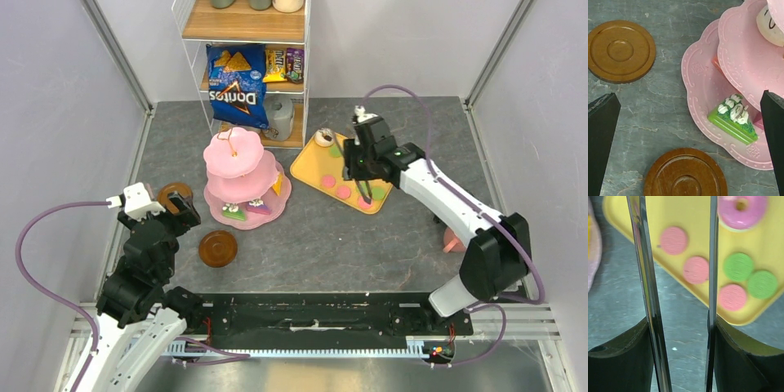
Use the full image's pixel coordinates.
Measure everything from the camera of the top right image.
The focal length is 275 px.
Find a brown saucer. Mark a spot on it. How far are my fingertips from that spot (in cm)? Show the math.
Where the fingertips would meet: pixel (689, 99), depth ≈ 14.9 cm
Brown saucer: pixel (686, 185), depth ≈ 35.3 cm
Forward = object depth - fingertip depth = 35.3 - 14.9 = 20.4 cm
Right of the fingertips ≈ -0.6 cm
Down from the fingertips ≈ 13.7 cm
Distance = √(forward² + right² + down²) = √(20.4² + (-0.6)² + 13.7²) = 24.6 cm
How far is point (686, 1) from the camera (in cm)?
51.0
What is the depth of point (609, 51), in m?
0.420
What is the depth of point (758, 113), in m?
0.404
